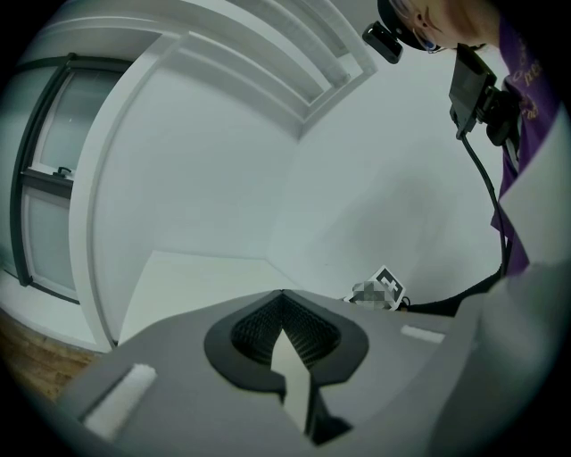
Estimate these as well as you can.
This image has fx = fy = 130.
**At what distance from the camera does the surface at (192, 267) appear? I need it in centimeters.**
It's about 46.1 centimeters away.

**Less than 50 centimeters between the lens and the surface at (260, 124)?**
No

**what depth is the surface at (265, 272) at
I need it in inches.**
Roughly 25.4 inches.

